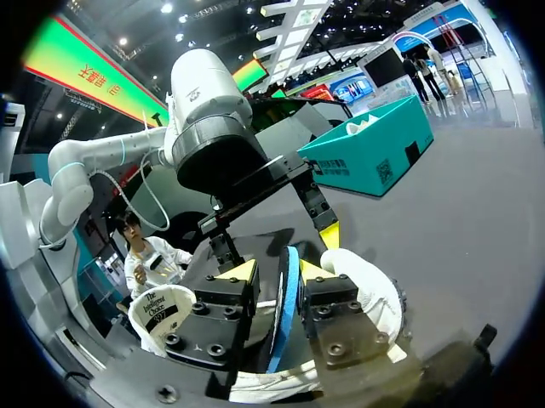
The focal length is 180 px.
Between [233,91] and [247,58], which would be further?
[247,58]

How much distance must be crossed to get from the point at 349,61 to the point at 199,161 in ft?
28.106

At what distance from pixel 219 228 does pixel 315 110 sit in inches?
27.28

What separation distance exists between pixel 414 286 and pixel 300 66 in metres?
7.939

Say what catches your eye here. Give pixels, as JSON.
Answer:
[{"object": "thin insole", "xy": [289, 291]}]

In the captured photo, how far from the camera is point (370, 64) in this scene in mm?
4679

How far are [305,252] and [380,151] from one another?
0.250m

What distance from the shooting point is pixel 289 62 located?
5.773m

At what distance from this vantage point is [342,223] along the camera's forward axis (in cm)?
34.0

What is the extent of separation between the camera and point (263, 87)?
610.7cm

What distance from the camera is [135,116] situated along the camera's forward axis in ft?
13.303

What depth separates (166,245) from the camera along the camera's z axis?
1278 mm

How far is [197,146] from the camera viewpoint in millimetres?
115

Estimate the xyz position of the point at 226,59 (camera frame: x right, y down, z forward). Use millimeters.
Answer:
(-1732, -4665, 4734)

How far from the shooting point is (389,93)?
14.602 ft

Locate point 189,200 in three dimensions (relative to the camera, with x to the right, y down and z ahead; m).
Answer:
(-1.239, 0.064, 2.363)

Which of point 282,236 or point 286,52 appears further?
point 286,52

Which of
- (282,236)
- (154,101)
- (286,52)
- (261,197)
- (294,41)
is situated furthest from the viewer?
(286,52)
